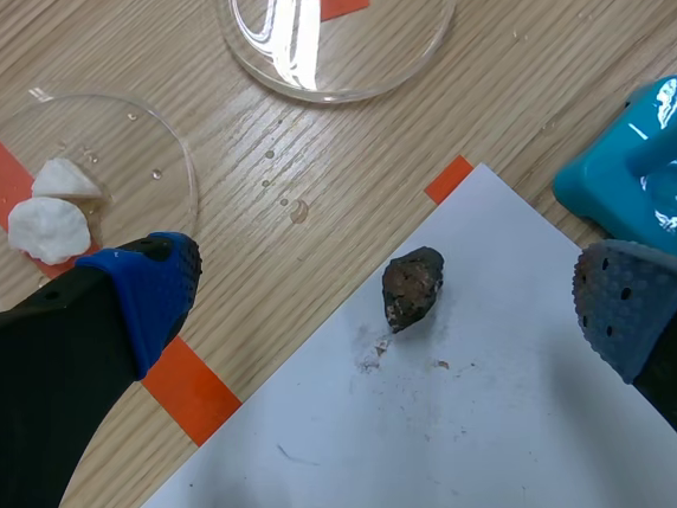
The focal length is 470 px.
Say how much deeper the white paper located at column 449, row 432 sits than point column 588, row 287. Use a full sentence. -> Depth-wise, the white paper located at column 449, row 432 exceeds point column 588, row 287 by 5.0 cm.
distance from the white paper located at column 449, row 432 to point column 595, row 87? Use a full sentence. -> Taking depth into account, the white paper located at column 449, row 432 and point column 595, row 87 are 13.6 cm apart.
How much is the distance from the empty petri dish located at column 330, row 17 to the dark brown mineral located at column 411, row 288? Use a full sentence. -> Measured in 3D, the distance from the empty petri dish located at column 330, row 17 to the dark brown mineral located at column 411, row 288 is 11.2 cm.
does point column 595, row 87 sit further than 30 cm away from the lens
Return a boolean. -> False
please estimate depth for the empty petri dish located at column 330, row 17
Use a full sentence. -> The estimated depth of the empty petri dish located at column 330, row 17 from the camera is 17.9 cm.
